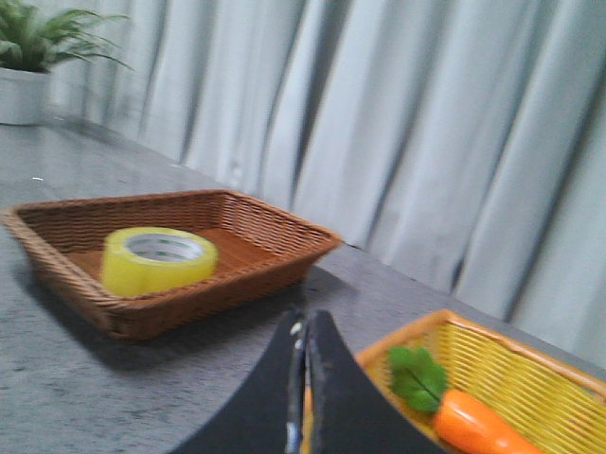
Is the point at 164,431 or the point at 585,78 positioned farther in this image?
the point at 585,78

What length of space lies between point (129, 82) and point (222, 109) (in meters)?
0.378

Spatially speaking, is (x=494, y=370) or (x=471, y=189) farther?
(x=471, y=189)

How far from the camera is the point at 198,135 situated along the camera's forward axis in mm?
1049

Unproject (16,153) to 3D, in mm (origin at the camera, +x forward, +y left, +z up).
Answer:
(892, 553, 121)

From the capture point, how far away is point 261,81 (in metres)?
0.873

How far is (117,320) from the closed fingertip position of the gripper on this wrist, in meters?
0.319

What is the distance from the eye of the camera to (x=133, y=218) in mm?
603

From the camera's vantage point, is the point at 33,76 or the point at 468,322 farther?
the point at 33,76

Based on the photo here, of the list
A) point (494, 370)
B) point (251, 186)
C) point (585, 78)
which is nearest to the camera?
point (494, 370)

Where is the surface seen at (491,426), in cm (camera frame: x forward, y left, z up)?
(35.7, -14.1, -15.9)

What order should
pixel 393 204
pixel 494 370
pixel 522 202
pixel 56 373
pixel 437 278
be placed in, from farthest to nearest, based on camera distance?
1. pixel 393 204
2. pixel 437 278
3. pixel 522 202
4. pixel 494 370
5. pixel 56 373

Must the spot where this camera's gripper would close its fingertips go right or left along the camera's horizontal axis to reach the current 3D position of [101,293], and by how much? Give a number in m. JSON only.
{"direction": "left", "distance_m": 0.164}

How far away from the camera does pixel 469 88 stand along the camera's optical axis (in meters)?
0.627

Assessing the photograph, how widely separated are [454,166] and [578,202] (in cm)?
15.6

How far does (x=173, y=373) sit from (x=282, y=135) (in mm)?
548

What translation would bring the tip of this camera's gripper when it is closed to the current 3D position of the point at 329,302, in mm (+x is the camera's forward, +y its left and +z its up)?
(469, -29, -76)

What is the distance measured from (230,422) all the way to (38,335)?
41.4 centimetres

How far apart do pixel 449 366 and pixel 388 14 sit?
0.509m

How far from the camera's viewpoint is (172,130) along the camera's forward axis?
1109 mm

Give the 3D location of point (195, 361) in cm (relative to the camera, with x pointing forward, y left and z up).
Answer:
(42.0, 10.0, -13.0)

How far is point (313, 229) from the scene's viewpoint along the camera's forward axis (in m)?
0.638

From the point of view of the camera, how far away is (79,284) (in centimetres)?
37.8

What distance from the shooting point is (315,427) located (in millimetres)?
78

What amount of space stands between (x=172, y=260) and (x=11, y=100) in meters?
0.814

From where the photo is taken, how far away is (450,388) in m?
0.452

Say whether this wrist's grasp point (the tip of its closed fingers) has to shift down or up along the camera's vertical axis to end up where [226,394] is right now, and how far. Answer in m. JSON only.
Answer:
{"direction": "down", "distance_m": 0.116}
